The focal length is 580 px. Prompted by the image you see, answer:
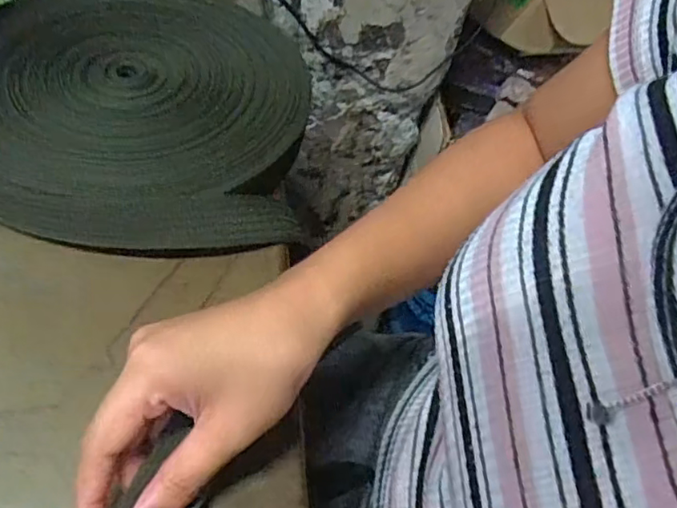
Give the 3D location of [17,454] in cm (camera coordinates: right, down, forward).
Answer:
(-15.0, 9.2, 26.7)

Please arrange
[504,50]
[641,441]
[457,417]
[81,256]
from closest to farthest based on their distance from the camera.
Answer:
[641,441], [457,417], [81,256], [504,50]

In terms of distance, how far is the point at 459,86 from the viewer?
2.611ft

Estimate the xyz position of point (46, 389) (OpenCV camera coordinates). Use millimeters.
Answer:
(-147, 67, 286)

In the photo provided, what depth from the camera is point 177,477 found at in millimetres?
245

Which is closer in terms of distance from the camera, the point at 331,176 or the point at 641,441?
the point at 641,441

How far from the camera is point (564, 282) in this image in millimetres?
196

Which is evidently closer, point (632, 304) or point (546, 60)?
point (632, 304)

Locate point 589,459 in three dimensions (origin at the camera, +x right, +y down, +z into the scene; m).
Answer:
(0.069, 0.057, 0.174)

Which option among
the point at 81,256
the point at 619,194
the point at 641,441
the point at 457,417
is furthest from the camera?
the point at 81,256

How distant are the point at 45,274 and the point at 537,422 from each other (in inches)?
10.66

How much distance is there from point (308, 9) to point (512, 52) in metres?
0.301

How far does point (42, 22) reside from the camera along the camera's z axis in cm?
40.7

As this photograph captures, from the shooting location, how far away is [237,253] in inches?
14.09

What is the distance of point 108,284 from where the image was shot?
0.330 meters

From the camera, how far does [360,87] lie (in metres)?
0.644

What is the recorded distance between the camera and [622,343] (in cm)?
17.6

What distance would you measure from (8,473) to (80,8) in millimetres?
339

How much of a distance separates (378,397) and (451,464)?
0.232 m

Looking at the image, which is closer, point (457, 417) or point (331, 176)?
point (457, 417)

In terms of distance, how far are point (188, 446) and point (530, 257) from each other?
0.157m

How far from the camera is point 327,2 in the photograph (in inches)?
21.99

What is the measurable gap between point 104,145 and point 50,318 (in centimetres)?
11.1
